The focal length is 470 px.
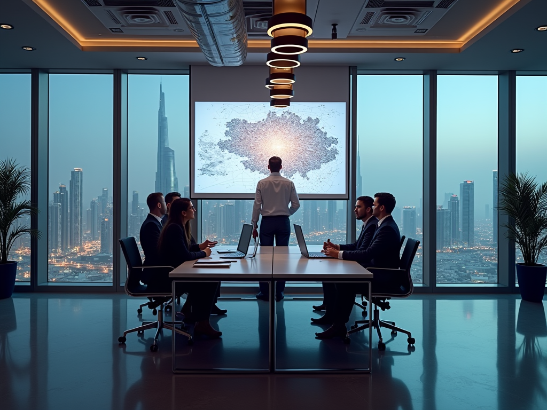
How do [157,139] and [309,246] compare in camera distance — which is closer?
[309,246]

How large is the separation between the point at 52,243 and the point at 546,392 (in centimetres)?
722

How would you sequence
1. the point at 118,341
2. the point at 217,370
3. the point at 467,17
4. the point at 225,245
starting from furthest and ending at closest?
the point at 225,245
the point at 467,17
the point at 118,341
the point at 217,370

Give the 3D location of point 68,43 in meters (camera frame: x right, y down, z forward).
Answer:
(-2.74, -2.16, 6.32)

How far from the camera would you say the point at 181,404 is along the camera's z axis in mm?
3350

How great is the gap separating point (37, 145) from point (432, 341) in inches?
257

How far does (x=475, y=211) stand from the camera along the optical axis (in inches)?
312

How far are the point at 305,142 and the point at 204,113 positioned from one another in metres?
1.68

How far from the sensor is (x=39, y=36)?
6.00 metres

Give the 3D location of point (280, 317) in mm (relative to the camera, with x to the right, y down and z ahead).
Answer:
(89, 1389, 5844)

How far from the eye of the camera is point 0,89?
7.80 metres

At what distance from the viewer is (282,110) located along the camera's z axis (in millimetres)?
7648

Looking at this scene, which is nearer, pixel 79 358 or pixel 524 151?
pixel 79 358

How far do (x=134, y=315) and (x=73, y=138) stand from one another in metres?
3.54

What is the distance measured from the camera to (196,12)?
14.4 ft

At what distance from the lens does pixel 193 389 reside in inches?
142

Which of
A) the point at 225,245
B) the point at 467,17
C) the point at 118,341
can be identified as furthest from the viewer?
the point at 225,245

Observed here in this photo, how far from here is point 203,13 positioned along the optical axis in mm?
4418

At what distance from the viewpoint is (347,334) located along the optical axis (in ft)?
15.8

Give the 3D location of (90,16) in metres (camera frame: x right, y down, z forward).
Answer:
(-2.26, -2.33, 5.84)

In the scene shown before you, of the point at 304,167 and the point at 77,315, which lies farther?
the point at 304,167

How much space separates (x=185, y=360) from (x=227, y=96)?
4.58 m

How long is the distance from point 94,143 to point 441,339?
607cm
